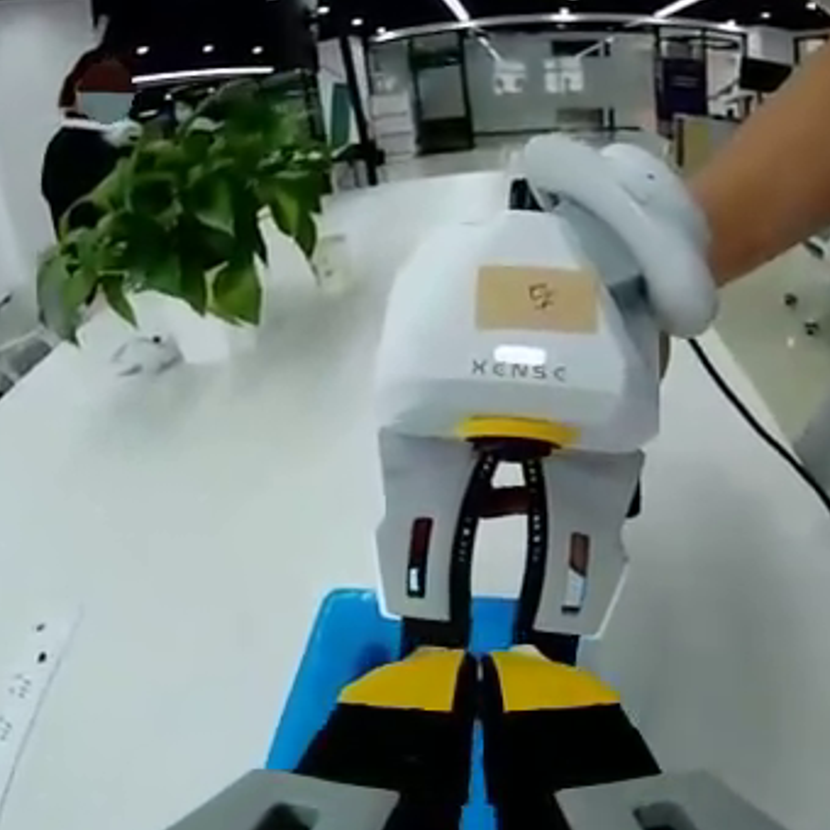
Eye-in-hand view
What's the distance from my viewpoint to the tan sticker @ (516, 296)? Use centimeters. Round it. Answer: 11 cm
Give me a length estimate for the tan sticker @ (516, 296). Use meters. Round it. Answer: 0.03 m
